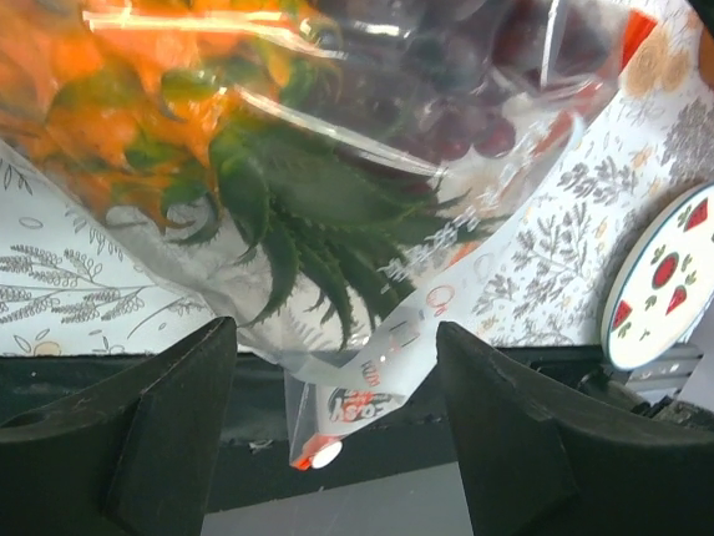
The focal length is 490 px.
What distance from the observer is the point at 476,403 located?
0.351ft

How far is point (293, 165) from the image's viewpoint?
12.4cm

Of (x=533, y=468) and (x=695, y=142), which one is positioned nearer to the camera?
(x=533, y=468)

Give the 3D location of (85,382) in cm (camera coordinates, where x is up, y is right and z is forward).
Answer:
(-5.6, -13.3, 23.2)

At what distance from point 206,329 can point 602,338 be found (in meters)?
0.449

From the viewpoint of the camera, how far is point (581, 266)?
1.392 feet

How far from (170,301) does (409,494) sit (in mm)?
305

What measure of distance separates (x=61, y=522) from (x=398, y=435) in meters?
0.350

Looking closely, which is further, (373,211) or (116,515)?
(373,211)

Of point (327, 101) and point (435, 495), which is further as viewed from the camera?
point (435, 495)

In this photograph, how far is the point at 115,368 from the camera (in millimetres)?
235

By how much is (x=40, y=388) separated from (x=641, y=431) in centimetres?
24.5

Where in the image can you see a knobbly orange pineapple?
(101,80)

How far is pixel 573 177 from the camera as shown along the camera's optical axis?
366 millimetres

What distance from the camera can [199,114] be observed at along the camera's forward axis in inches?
4.30

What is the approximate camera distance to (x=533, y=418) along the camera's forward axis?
7.7 centimetres

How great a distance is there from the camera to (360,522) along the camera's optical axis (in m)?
0.412

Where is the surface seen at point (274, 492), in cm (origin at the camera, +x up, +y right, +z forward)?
(-15.7, -5.8, 33.7)
